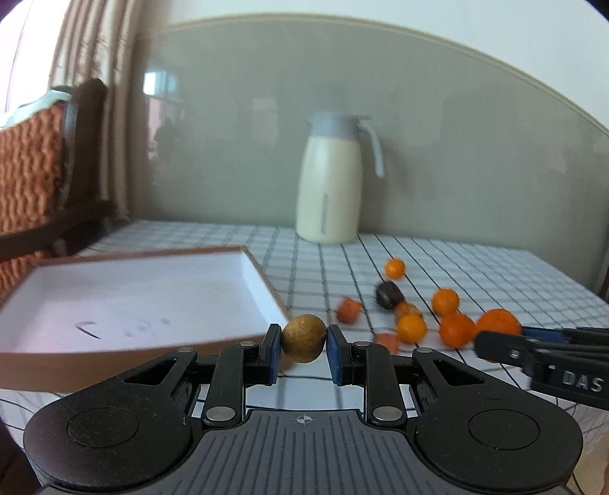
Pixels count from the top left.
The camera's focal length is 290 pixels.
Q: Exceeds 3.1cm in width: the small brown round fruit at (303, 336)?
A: no
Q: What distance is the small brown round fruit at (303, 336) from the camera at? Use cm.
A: 12.9cm
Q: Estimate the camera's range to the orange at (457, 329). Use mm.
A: 267mm
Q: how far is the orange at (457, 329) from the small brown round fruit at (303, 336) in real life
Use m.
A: 0.218m
